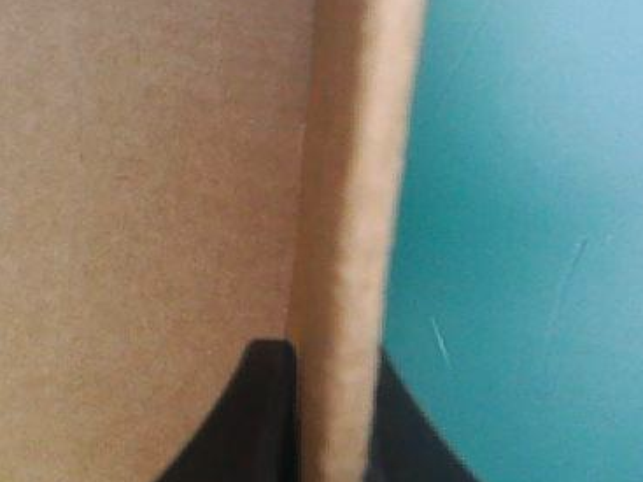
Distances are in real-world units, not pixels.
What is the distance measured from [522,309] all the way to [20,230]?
0.108 metres

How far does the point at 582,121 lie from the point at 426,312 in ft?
0.170

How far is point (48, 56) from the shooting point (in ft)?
0.568

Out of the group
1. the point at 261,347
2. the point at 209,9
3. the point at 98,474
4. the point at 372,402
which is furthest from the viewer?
the point at 98,474

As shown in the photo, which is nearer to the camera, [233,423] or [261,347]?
[233,423]

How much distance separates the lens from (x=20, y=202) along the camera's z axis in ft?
0.595

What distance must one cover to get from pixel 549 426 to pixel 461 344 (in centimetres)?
2.6

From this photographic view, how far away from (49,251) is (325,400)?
10.7 cm

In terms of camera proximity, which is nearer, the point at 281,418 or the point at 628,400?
the point at 281,418

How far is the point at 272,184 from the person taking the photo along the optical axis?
0.174 m

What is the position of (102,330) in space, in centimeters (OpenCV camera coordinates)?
(-4.7, 1.9, 18.6)

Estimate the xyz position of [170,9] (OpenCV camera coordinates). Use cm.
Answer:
(-3.0, -4.6, 16.8)

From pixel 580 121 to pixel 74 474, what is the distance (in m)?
0.133

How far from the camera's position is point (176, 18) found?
16.9cm

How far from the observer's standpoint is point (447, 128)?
180 mm

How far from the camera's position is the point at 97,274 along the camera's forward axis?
184 mm

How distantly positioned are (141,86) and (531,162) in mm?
82

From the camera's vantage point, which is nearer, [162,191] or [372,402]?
[372,402]

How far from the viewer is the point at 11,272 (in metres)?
0.186

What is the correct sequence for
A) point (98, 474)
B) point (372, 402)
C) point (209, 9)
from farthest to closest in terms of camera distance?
point (98, 474), point (209, 9), point (372, 402)

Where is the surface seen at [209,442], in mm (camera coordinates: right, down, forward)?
(-12, 21, 92)

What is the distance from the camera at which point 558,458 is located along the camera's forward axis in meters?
0.194

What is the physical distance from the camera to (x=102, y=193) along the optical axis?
7.05 inches
